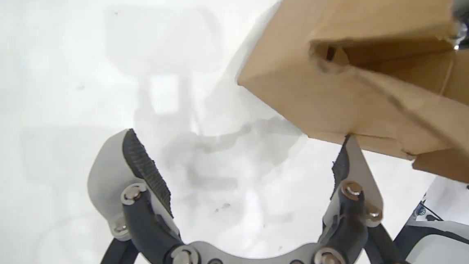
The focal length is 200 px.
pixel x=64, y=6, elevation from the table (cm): 0.0
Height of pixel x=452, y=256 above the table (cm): 3.8
